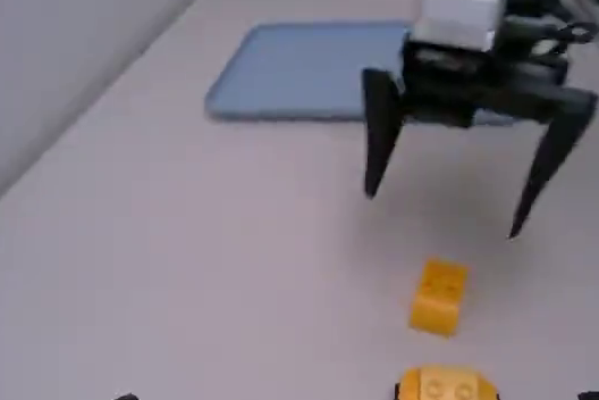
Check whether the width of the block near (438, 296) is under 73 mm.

Yes.

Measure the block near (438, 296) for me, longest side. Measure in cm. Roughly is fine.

close to 5 cm

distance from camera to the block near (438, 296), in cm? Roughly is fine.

It's roughly 31 cm from the lens.

